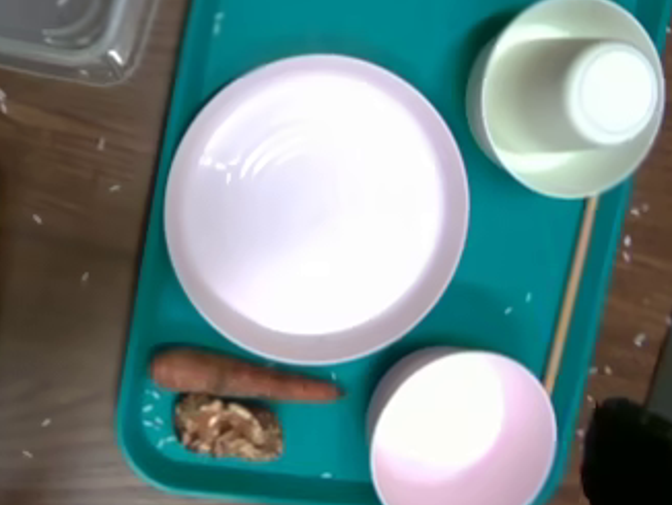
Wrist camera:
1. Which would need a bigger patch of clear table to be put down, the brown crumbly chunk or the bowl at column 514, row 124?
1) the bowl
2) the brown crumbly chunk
1)
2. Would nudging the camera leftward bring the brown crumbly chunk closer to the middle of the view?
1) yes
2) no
1)
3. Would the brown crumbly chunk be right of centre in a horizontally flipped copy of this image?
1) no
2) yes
2)
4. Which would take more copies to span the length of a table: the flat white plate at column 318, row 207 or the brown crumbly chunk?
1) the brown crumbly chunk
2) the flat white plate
1)
